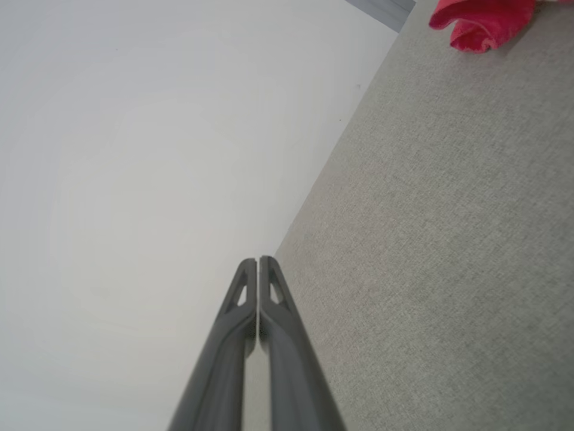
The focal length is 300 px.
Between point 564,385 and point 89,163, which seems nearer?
point 564,385

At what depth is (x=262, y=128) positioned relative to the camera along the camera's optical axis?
22.55 inches

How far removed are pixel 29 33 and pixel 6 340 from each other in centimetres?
66.7

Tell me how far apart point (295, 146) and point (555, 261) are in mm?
498

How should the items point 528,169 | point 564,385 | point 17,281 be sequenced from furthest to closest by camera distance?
1. point 17,281
2. point 528,169
3. point 564,385

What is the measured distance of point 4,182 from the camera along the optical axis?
477 mm

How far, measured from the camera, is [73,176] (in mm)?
497

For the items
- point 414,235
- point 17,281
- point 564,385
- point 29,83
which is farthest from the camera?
point 17,281

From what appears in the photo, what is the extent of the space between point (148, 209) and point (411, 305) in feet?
1.673

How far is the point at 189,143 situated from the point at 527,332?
527 millimetres

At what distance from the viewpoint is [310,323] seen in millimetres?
296

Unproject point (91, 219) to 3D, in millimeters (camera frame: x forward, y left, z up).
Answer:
(534, 386, -8)

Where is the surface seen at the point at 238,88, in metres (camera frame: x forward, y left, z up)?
(0.536, 0.090, 0.235)

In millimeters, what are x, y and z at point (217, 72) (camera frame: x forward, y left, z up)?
(517, 127, 259)

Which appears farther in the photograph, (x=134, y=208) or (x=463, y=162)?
(x=134, y=208)

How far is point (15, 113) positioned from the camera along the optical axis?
442 mm

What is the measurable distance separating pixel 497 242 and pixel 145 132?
0.527m

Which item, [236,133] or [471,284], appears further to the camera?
[236,133]

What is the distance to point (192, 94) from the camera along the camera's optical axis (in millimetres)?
520

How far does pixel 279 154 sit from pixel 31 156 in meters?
0.463

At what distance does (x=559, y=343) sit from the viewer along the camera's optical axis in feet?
0.433

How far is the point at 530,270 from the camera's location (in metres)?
0.150

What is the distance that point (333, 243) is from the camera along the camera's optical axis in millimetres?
309
